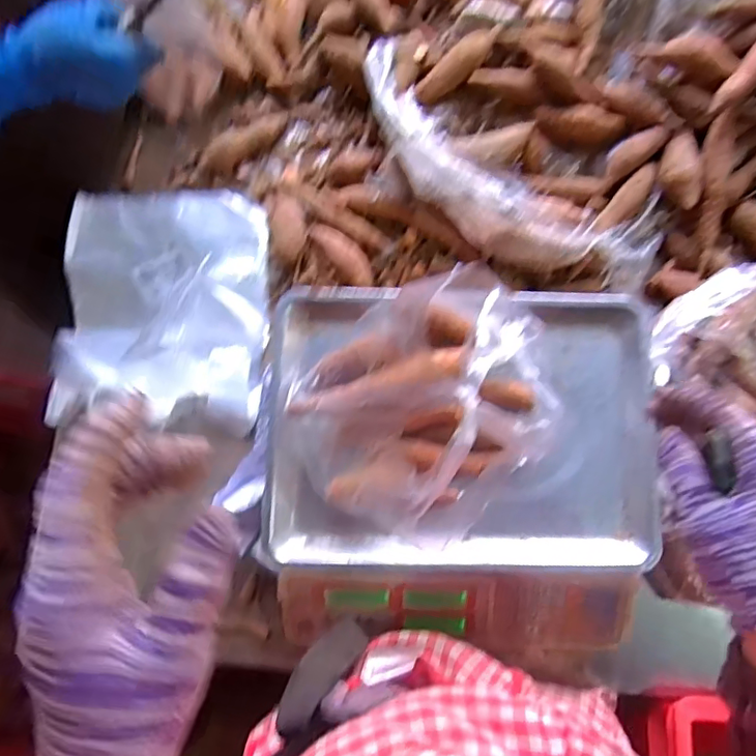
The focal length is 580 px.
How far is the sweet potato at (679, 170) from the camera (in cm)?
62.0
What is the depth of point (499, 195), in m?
0.574
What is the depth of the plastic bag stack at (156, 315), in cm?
61.1
